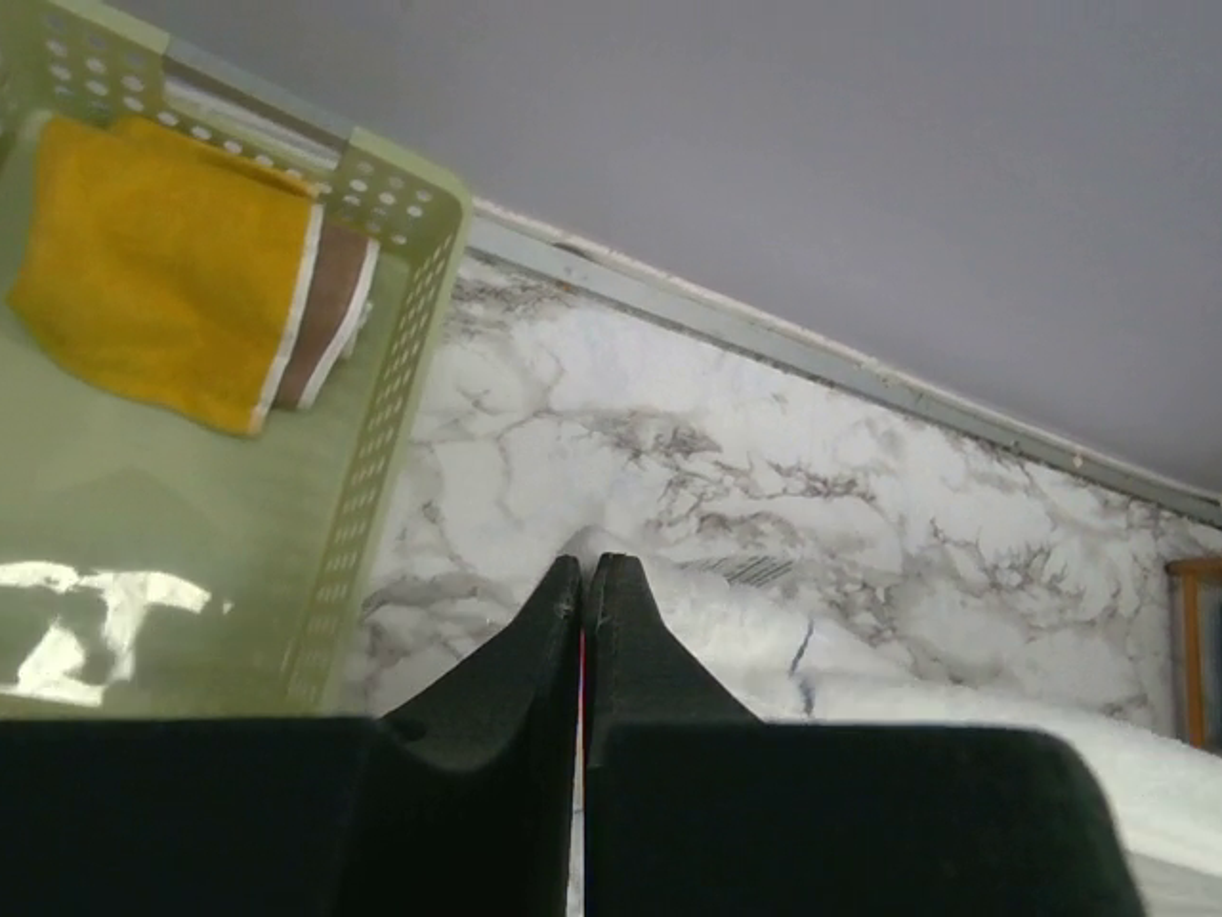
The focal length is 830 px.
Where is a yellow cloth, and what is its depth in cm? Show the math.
Location: (155, 297)
Endpoints: (114, 392), (199, 145)
Apparent size = sqrt((199 - 114)^2 + (392 - 145)^2) = 261 px
Physical size ≈ 12.2 cm
Distance from the camera = focal length * physical size / apparent size = 830 * 12.2 / 261 = 38.8 cm
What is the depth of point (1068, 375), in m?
0.630
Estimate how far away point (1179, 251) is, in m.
0.448
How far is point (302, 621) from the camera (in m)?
0.412
